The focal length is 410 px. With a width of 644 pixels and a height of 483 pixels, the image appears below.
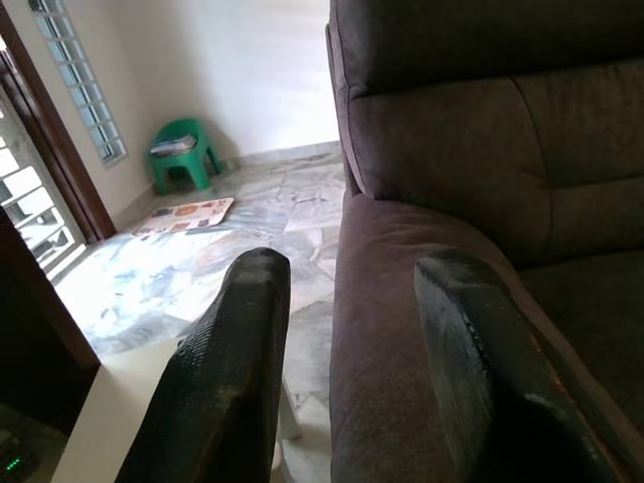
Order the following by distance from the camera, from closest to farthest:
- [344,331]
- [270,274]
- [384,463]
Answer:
1. [270,274]
2. [384,463]
3. [344,331]

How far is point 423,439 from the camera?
0.992 ft

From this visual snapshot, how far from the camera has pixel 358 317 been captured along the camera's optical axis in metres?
0.465

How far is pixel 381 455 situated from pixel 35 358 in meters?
0.904

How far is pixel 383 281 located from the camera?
1.680 feet

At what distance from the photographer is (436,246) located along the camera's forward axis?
0.582m

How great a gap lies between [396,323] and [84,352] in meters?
0.705

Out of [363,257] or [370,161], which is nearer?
[363,257]

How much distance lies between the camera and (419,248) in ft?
1.882

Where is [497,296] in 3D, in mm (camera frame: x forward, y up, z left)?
(71, -10, -30)

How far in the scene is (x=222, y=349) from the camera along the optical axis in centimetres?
6.2

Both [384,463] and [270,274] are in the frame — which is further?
[384,463]

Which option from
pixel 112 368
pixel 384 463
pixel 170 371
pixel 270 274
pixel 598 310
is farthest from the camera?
pixel 112 368

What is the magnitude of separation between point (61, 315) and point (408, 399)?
73.8 cm

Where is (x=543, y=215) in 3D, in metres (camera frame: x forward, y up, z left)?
(0.691, 0.037, -0.372)

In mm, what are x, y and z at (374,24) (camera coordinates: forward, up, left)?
(657, 343, -80)

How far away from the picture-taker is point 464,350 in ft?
0.222

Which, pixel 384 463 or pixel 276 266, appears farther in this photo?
pixel 384 463

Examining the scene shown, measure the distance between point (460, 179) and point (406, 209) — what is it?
10.2cm

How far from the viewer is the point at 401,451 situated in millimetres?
301

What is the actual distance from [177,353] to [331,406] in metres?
0.360

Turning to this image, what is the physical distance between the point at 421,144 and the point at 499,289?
642 millimetres

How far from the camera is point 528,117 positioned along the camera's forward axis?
0.670 meters
